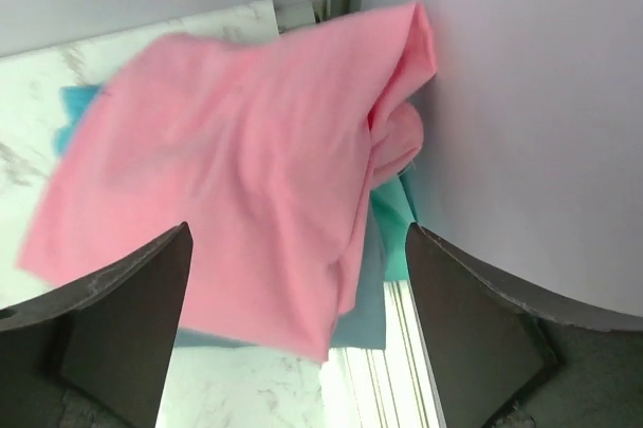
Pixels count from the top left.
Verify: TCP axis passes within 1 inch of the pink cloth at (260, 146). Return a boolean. false
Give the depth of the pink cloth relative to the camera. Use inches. 9.6
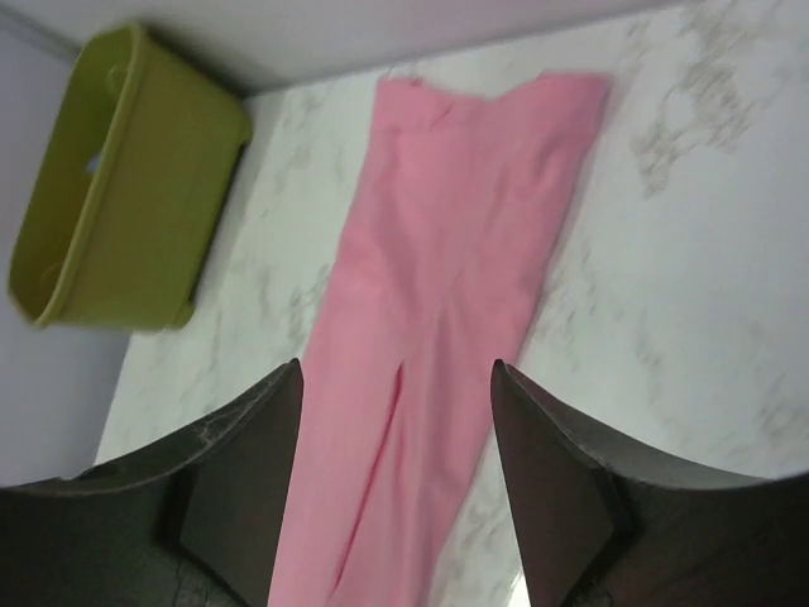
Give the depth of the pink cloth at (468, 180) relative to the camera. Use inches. 16.3
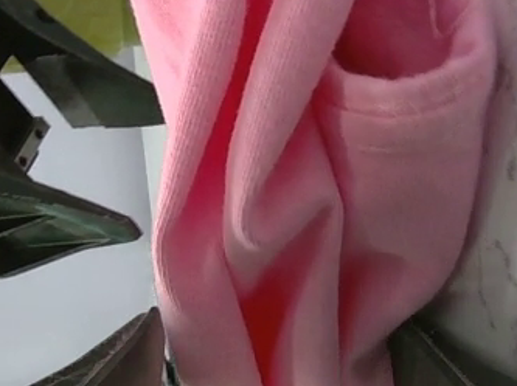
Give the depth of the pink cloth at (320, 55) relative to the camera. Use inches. 3.7
